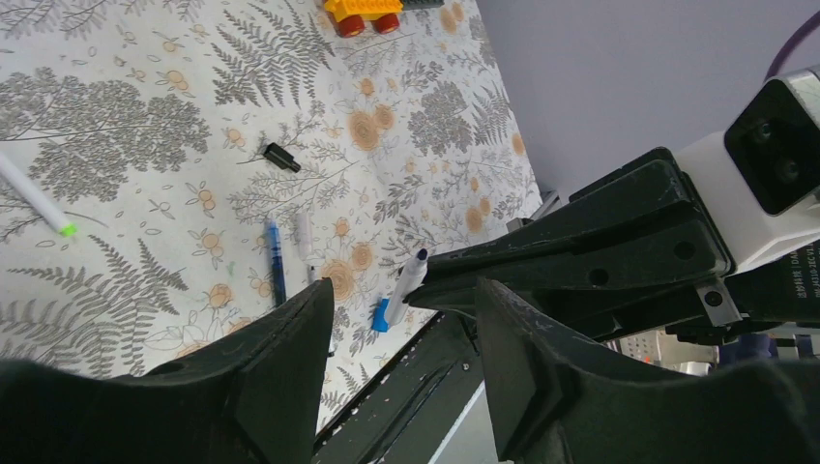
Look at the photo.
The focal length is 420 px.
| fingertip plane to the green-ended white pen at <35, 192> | 9.9 centimetres |
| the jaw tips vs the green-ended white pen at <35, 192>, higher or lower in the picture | lower |
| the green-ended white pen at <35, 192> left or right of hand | left |
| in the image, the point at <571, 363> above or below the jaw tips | below |
